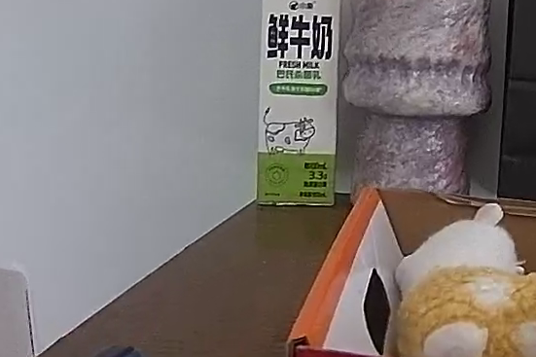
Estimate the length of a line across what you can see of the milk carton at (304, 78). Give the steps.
Actual size ≈ 6.8 cm
Edge pixels: (261, 77), (337, 79)
Size in pixels = sqrt((337 - 261)^2 + (79 - 77)^2) = 76 px
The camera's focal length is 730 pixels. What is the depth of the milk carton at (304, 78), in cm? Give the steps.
Depth = focal length * actual size / size in pixels = 730 * 6.8 / 76 = 65.3 cm
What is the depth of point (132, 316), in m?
0.391
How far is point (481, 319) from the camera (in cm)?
28.0
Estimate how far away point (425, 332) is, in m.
0.282
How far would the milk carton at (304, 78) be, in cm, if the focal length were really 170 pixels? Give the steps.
Depth = focal length * actual size / size in pixels = 170 * 6.8 / 76 = 15.2 cm
